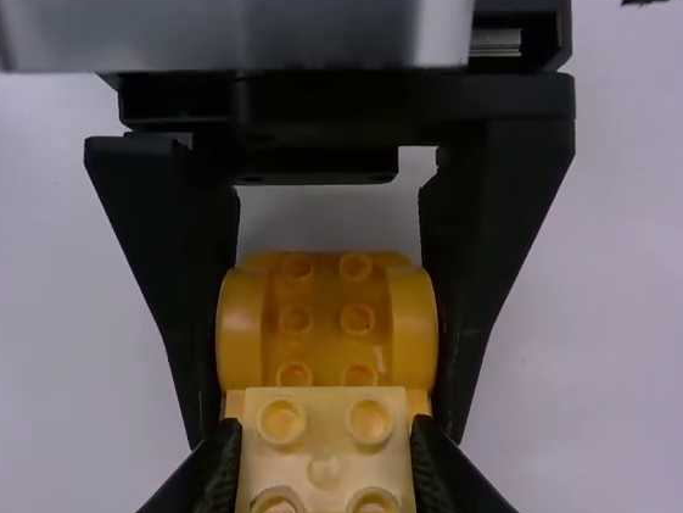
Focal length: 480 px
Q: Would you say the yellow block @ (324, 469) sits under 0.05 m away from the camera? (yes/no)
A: no
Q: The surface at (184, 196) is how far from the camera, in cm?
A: roughly 9.6 cm
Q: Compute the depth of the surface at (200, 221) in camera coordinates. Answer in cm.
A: roughly 10.2 cm
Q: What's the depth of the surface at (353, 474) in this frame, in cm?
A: roughly 8.4 cm
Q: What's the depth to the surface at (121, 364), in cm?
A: roughly 14.4 cm
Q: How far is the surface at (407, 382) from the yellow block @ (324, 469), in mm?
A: roughly 27 mm
